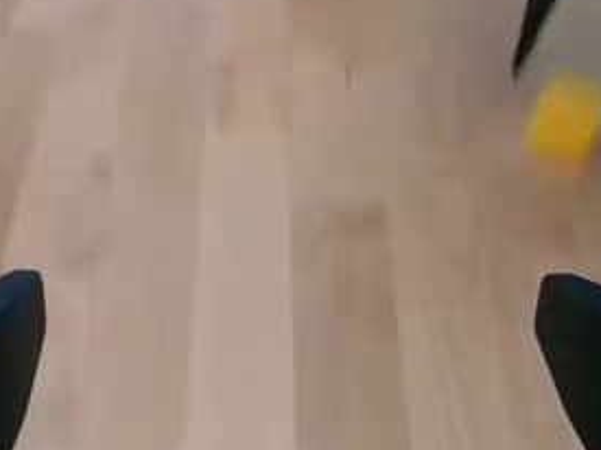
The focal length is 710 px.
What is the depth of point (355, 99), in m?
0.404
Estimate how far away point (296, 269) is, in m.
0.340
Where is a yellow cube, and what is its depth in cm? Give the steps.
Pixel: (564, 129)
Edge pixels: (554, 160), (584, 80)
Apparent size = sqrt((584 - 554)^2 + (160 - 80)^2) = 85 px
Real size: about 4.4 cm
Distance = focal length * real size / apparent size = 710 * 4.4 / 85 = 36.8 cm
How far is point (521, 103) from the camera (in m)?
0.402
